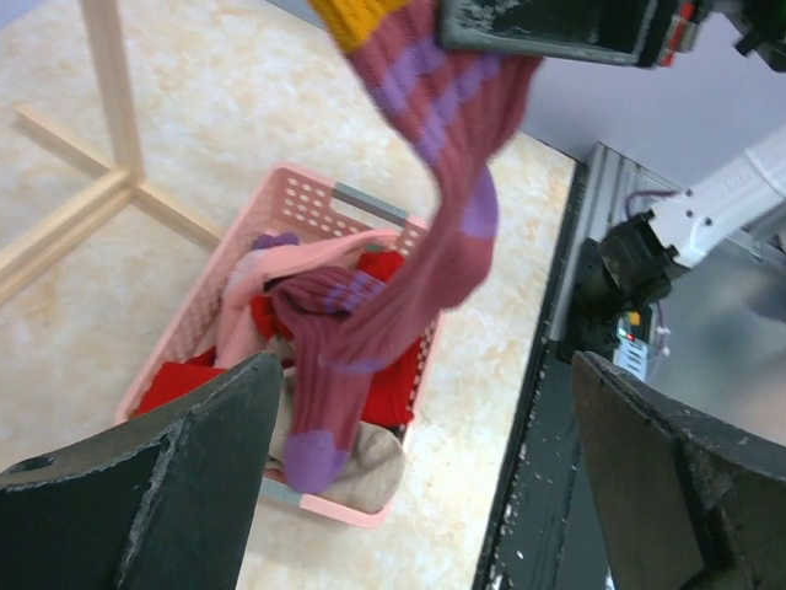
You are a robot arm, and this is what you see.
Euclidean distance to the pink basket at (x=294, y=205) from fingertips (centimetres):
44.9
the sock at (x=448, y=95) distance from fingertips (centimetres):
7.6
